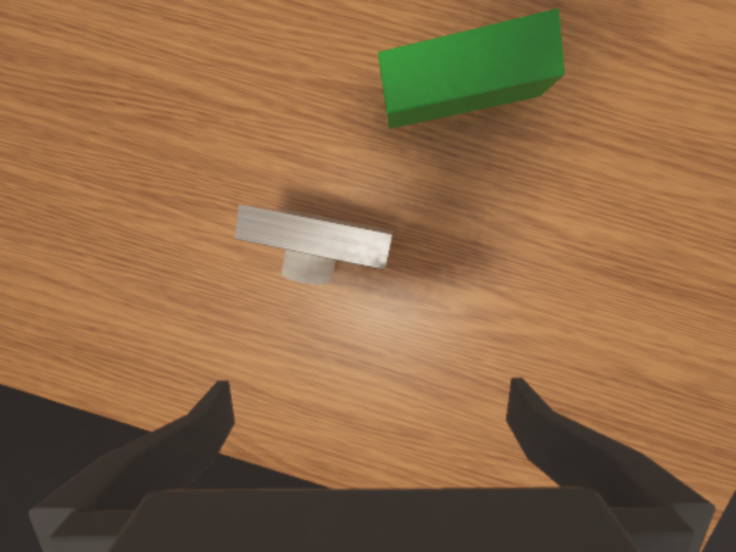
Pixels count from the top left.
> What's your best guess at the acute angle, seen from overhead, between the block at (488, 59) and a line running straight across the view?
10 degrees
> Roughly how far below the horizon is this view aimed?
79 degrees
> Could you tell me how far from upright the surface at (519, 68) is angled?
90 degrees
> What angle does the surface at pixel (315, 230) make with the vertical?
90 degrees
